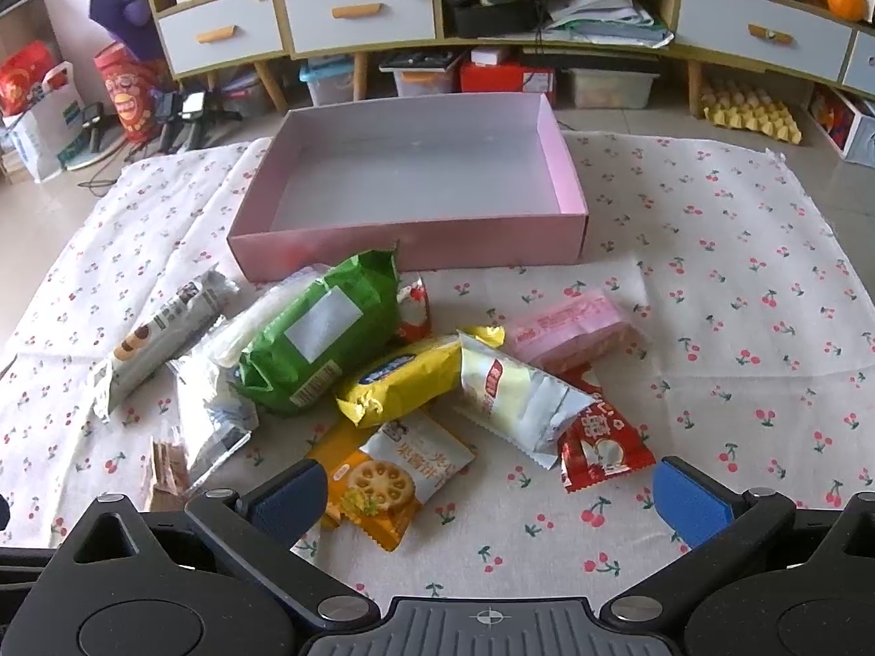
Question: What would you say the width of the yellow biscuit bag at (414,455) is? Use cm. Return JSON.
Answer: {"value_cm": 4}

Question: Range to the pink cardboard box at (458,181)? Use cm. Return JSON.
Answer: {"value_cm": 41}

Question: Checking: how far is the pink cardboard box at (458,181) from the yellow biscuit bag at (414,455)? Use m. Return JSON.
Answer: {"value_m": 0.26}

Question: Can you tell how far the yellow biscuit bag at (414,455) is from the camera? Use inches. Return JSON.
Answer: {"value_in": 10}

